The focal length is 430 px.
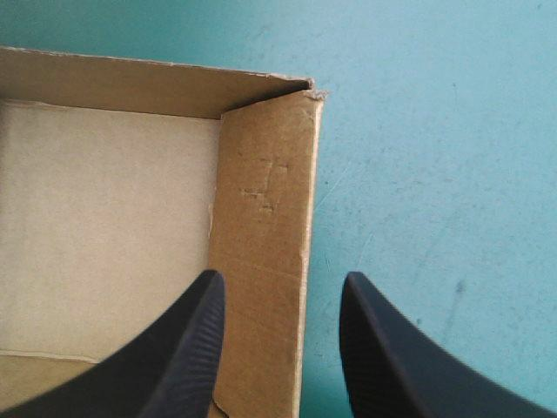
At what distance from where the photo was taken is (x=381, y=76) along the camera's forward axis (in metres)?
0.313

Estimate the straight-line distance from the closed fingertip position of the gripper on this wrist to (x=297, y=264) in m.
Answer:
0.075

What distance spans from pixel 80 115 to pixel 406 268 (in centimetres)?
25.6

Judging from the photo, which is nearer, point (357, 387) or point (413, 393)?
point (413, 393)

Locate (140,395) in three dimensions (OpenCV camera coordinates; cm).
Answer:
(-2.0, 3.0, 6.4)

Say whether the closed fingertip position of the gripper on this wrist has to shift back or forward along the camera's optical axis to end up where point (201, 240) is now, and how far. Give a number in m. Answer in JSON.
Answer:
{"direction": "forward", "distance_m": 0.182}

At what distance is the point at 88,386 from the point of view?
0.219 ft

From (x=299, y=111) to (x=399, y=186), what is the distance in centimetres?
13.3

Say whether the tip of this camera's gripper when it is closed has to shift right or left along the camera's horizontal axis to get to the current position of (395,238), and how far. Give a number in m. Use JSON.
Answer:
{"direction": "right", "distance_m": 0.083}

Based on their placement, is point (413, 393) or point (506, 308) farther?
point (506, 308)

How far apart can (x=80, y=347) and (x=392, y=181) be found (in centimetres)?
24.7

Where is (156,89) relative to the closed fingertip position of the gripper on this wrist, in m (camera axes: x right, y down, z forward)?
(-0.070, -0.088, 0.121)

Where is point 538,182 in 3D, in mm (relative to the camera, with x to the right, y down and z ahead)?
(185, -5, 307)

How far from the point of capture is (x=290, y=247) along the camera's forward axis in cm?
20.3

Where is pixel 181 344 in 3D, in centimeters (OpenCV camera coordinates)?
(-1.8, 2.9, 8.1)

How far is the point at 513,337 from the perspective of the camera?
0.988 ft

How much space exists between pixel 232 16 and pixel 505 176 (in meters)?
0.227

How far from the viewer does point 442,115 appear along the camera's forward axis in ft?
1.020

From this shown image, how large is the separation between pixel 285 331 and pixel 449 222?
16.5 cm

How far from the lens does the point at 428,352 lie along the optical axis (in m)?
0.080

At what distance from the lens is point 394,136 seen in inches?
12.22

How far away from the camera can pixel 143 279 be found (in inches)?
11.93

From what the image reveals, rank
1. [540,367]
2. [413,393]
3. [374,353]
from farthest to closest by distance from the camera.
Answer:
[540,367] > [374,353] > [413,393]

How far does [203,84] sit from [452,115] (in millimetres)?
185

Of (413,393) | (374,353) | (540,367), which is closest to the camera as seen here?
(413,393)

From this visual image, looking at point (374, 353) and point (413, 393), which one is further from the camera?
point (374, 353)

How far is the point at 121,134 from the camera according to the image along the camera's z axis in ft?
1.011
